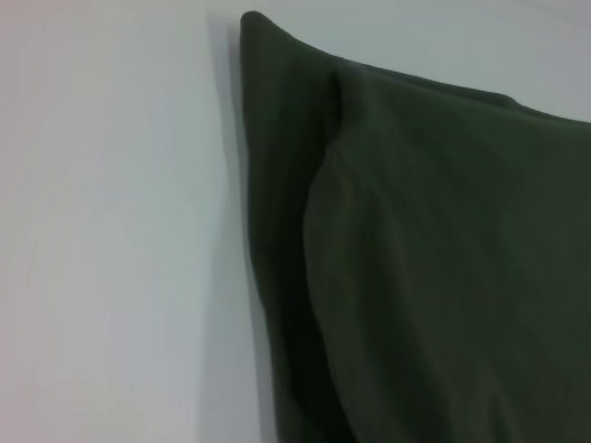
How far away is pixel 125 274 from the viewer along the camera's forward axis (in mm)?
206

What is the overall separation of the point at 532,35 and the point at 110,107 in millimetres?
254

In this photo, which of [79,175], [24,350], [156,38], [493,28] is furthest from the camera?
[493,28]

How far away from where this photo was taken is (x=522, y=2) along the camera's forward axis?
15.62 inches

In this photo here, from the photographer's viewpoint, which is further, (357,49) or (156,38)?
(357,49)

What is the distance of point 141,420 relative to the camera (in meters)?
0.187

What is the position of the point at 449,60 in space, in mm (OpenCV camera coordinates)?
(75, -79, 339)

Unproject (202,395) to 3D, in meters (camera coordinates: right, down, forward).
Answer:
(-0.027, 0.051, 0.198)

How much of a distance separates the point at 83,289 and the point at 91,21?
0.349 feet

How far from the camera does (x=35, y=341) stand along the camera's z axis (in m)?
0.185

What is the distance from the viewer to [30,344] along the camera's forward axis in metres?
0.184

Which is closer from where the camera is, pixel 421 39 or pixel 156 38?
pixel 156 38

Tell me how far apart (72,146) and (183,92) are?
0.050 metres

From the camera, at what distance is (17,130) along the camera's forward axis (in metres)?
0.214

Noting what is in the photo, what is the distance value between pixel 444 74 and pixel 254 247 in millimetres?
153

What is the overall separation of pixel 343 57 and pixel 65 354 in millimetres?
180

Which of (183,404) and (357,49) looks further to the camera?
(357,49)

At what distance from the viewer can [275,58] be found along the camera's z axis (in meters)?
0.271

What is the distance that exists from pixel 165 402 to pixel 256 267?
56 mm

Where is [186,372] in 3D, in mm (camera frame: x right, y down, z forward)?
(-32, 44, 200)

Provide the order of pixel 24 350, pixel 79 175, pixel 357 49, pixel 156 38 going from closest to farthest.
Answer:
pixel 24 350
pixel 79 175
pixel 156 38
pixel 357 49

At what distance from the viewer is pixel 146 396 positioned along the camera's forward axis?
0.626ft

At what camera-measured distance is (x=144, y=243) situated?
214 millimetres
